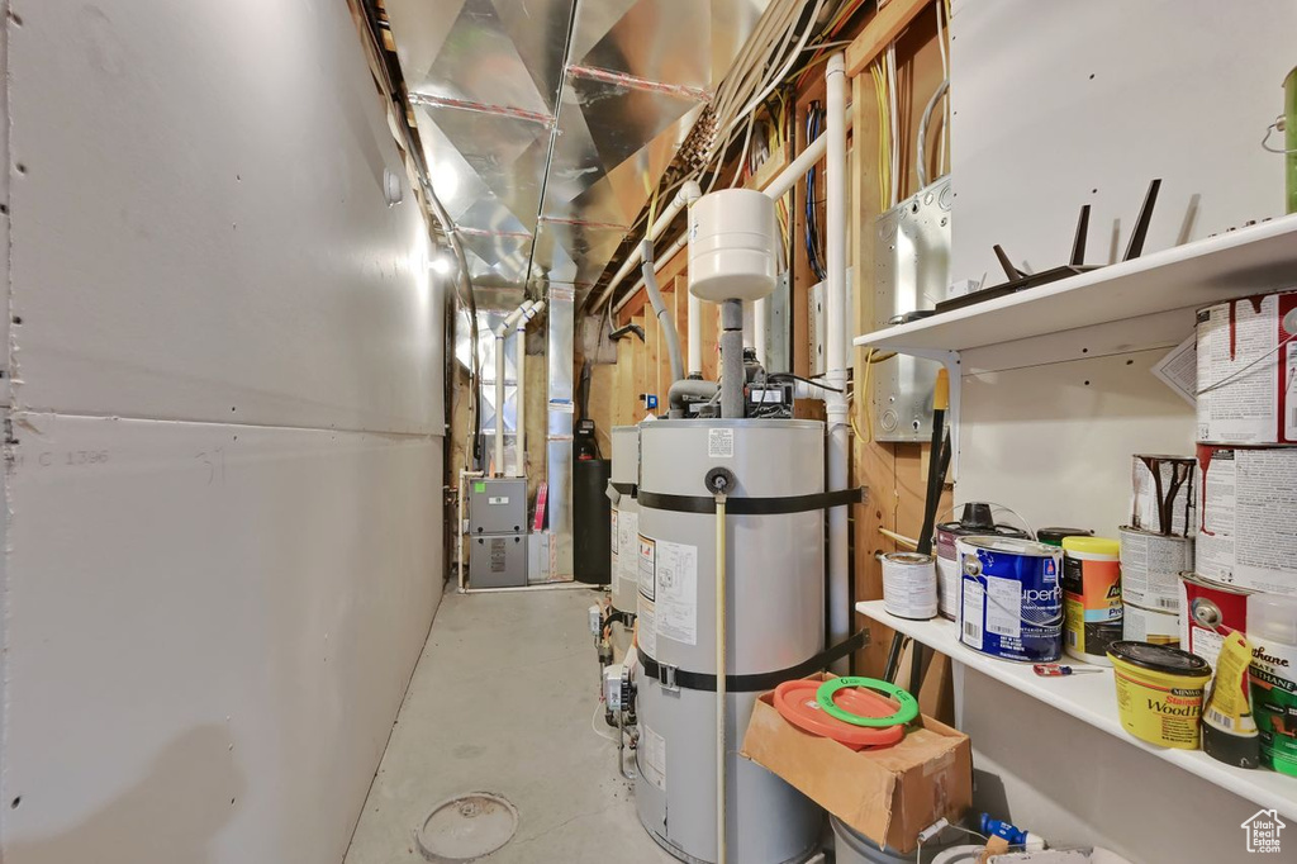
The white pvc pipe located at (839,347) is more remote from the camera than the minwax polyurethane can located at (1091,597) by 646 mm.
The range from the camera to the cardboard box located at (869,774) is 1047 mm.
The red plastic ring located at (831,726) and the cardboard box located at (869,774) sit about 115 mm from each other.
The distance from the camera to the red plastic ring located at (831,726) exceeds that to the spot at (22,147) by 523 mm.
